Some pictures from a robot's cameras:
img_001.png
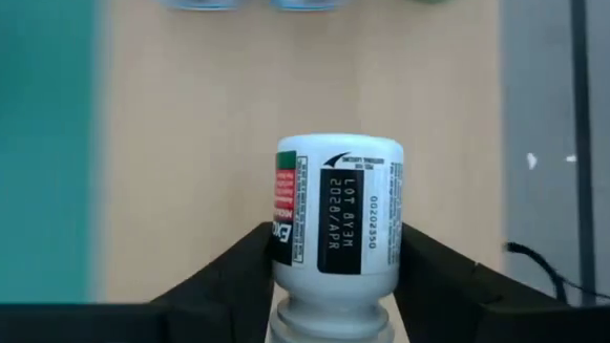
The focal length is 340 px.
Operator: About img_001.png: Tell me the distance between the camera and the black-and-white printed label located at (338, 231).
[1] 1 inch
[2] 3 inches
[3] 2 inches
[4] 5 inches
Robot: 2
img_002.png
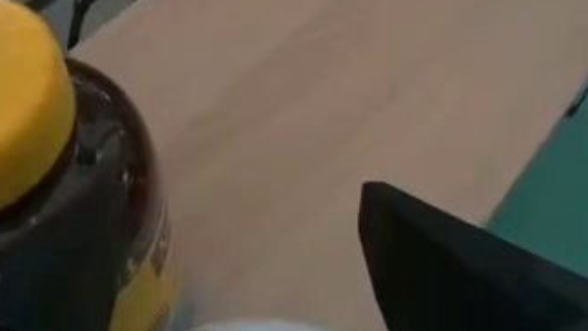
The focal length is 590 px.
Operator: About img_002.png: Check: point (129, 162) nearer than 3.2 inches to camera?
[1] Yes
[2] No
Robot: 2
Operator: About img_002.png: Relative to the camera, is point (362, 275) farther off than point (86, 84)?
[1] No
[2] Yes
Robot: 2
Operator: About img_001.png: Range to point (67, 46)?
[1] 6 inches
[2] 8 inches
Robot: 1
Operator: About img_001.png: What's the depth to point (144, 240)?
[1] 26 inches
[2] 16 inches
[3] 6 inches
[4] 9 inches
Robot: 3
